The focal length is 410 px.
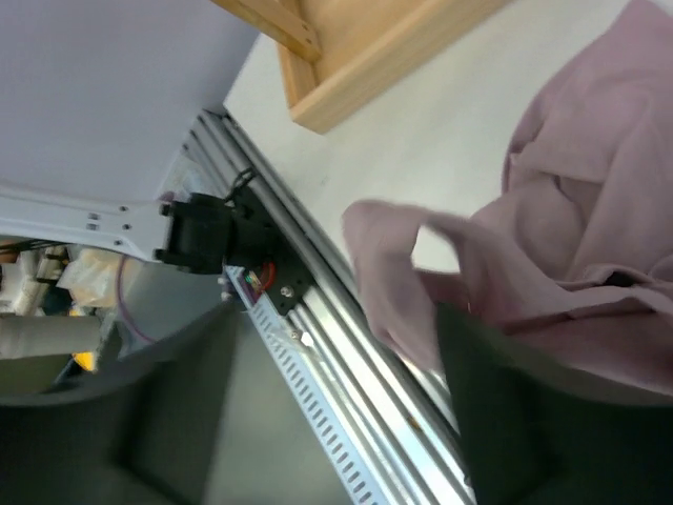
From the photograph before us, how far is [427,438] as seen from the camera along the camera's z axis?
384 mm

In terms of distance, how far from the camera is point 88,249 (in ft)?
2.620

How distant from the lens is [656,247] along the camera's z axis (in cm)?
28.4

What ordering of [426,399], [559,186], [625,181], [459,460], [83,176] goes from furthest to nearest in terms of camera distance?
[83,176] > [426,399] > [459,460] > [559,186] > [625,181]

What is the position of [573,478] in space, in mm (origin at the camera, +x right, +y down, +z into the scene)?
(37, 35, 64)

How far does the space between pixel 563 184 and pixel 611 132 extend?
52 millimetres

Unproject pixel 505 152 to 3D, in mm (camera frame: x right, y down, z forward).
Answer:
(146, -93, 364)

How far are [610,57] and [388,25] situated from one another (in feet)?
0.769

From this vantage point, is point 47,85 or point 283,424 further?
point 47,85

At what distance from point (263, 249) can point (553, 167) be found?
33.8 cm

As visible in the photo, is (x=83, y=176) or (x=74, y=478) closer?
(x=74, y=478)

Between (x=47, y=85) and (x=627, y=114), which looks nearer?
(x=627, y=114)

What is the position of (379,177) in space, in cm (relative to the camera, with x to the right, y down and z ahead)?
(4.2, -8.8, 45.2)

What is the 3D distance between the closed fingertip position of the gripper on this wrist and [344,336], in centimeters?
31.8

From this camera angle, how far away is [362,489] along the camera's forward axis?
42.3 cm

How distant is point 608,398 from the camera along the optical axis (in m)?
0.063

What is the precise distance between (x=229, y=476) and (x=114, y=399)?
0.579 m

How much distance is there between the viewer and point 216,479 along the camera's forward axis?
581mm

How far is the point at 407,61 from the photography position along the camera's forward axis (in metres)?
0.424

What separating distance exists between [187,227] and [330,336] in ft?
0.647

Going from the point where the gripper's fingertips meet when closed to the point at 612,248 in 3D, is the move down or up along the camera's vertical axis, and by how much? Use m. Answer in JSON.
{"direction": "up", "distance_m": 0.025}

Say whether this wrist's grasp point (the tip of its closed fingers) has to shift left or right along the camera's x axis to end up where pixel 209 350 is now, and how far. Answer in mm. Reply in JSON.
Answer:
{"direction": "left", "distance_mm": 35}

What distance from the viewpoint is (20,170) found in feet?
2.051

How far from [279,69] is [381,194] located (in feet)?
0.912

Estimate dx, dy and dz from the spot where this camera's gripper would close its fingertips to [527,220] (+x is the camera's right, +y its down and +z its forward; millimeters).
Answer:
(152, -49, 180)

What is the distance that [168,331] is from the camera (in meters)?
0.709

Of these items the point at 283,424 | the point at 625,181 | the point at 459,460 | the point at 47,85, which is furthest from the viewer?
the point at 47,85
